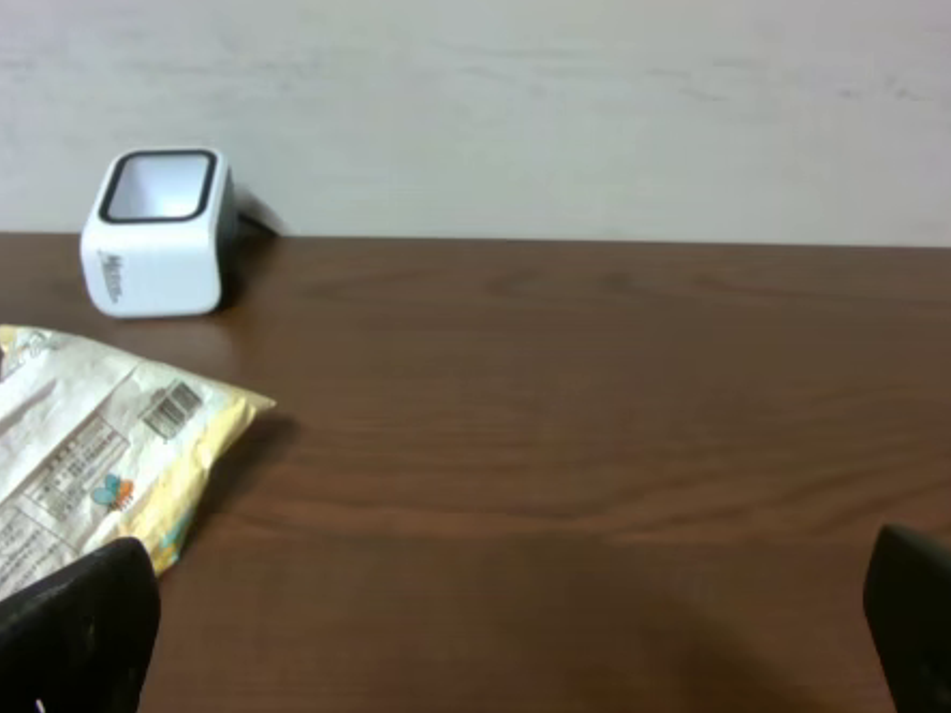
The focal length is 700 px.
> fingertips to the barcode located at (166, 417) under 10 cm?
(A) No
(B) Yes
A
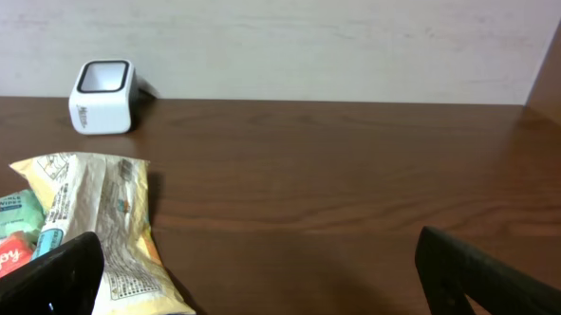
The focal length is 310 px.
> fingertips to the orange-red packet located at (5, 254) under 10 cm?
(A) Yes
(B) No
B
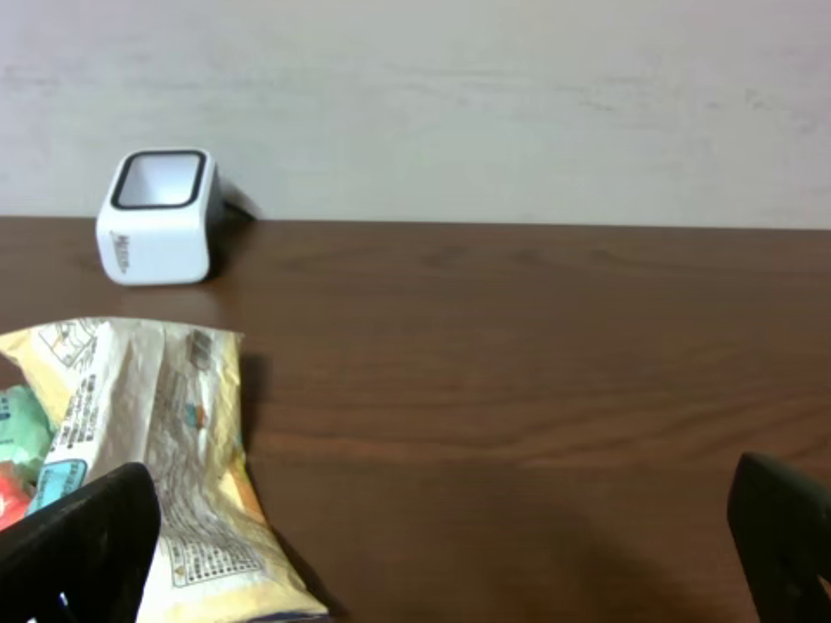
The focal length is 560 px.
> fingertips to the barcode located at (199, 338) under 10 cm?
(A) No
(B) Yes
A
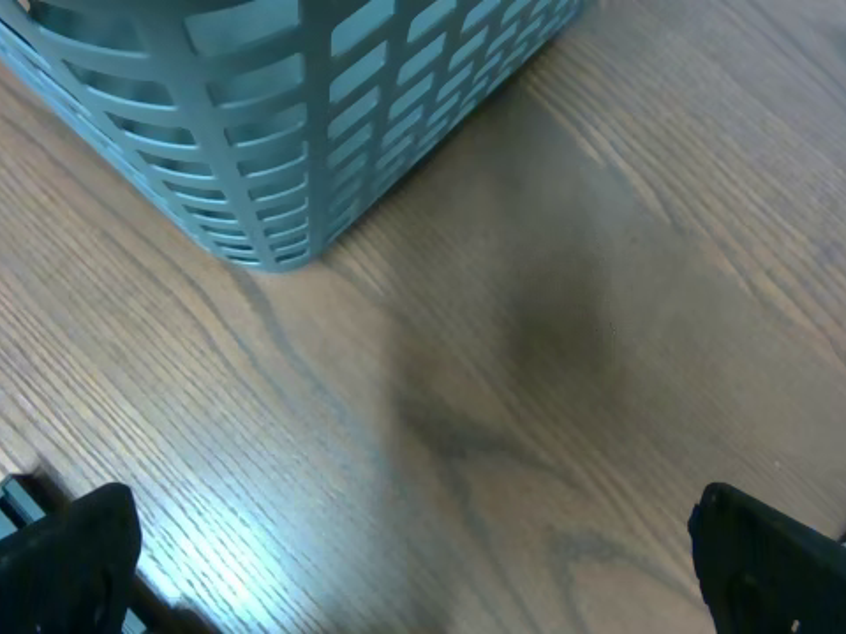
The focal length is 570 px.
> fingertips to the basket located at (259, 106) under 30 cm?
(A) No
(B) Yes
B
